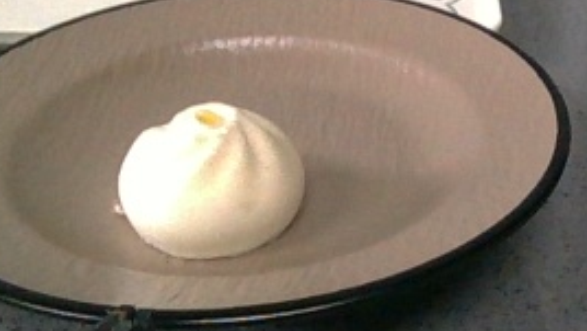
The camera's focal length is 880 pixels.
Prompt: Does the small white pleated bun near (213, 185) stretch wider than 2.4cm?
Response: Yes

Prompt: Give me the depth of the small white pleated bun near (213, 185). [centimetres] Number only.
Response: 26

